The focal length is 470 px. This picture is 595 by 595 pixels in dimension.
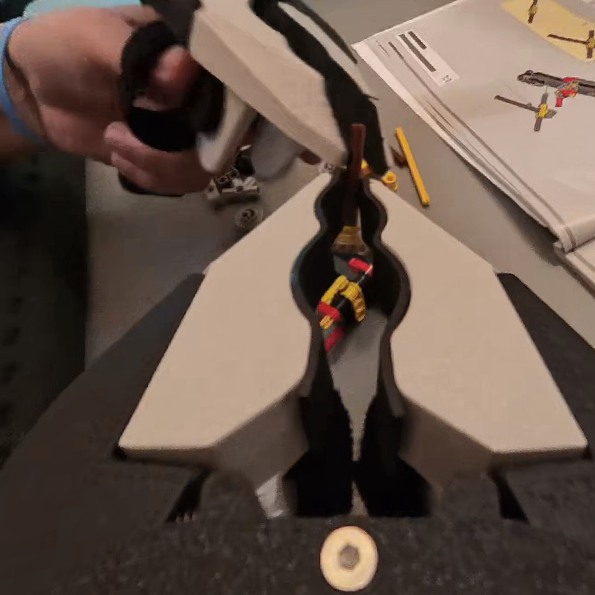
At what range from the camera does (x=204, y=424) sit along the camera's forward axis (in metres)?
0.07

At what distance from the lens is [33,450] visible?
73mm

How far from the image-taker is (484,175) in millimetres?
263

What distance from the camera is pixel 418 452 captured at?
0.238 feet

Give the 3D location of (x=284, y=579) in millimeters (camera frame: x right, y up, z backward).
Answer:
(-1, -28, -53)

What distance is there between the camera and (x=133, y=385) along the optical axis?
80mm

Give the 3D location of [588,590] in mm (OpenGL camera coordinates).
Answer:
(29, -29, -48)

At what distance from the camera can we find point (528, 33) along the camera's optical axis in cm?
31.9

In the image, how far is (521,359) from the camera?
75 mm

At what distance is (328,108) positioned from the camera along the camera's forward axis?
13.2 centimetres

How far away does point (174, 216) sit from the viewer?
0.32 meters
